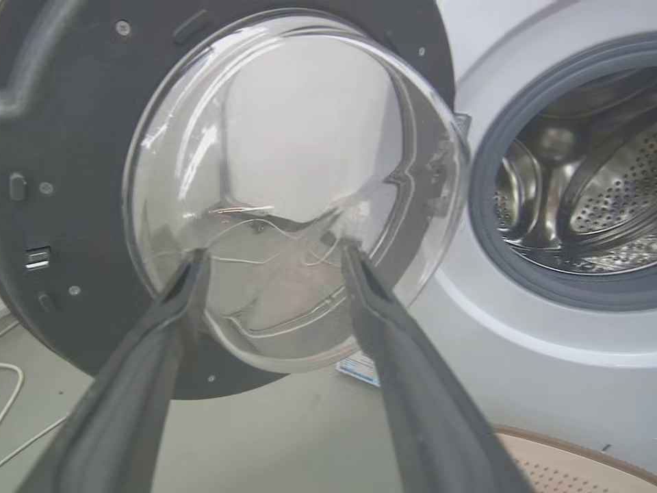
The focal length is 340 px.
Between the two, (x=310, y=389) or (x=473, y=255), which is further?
(x=310, y=389)

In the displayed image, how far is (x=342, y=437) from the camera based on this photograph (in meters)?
0.63

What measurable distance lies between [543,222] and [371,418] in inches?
23.46

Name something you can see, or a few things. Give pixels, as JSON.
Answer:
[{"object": "door", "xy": [52, 136]}]

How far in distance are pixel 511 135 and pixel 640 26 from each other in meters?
0.16

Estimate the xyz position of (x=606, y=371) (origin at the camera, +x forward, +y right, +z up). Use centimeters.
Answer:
(52.0, 39.4, -17.8)

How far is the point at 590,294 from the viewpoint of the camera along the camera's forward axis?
1.653 ft

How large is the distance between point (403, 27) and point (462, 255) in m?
0.34

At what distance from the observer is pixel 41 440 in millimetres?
530

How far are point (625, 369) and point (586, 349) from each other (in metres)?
0.05

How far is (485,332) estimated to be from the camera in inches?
22.03

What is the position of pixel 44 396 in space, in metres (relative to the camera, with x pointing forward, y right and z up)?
(0.600, -0.564, -0.304)

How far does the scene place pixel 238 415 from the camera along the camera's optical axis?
636 mm

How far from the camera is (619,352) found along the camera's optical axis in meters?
0.52

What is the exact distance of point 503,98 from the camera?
0.44 m

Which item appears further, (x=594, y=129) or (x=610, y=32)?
(x=594, y=129)

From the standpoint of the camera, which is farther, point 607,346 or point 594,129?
point 594,129

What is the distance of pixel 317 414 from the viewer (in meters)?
0.66
